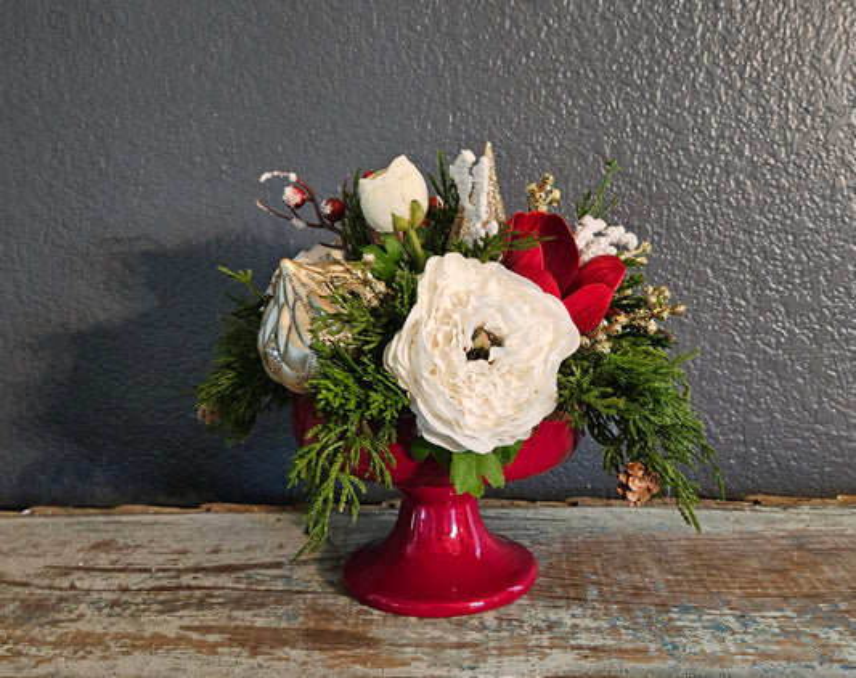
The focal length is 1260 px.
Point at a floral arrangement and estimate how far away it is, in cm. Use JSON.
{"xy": [458, 338], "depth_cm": 66.7}
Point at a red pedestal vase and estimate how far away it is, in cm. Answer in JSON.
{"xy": [442, 532], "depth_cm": 76.6}
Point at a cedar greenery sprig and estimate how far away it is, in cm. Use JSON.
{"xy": [639, 413], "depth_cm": 69.3}
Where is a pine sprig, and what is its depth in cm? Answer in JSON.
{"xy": [350, 405], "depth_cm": 67.4}
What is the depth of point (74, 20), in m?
0.937
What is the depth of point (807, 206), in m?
0.931
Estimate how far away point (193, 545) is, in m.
0.854
